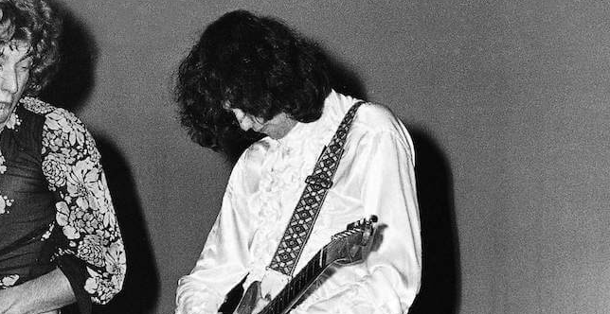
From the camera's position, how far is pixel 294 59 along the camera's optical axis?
114 inches

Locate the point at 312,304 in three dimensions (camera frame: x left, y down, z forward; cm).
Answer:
(-1, 32, 258)

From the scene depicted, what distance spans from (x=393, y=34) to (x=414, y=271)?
129 inches

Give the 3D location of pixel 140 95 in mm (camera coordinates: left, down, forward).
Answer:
(836, -316, 6006)

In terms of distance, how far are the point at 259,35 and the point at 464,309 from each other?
2879mm

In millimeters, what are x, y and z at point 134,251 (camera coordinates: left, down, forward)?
(846, 470, 5872)

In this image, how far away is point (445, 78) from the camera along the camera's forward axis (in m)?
5.71

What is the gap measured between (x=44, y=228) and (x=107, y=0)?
363 cm

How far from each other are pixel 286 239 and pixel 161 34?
341 centimetres

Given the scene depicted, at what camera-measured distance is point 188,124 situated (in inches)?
124

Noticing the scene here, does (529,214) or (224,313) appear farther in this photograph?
(529,214)

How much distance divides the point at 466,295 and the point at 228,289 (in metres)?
2.69

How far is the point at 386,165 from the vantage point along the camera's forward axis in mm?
2720

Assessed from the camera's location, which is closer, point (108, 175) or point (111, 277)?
point (111, 277)

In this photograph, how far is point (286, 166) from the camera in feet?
9.55

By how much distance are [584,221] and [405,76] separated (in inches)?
41.9

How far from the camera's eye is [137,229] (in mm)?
5851

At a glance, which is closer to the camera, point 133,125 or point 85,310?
point 85,310

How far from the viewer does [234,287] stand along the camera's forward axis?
2.99 metres

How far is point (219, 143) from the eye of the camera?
10.4 feet

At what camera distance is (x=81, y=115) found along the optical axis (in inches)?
239
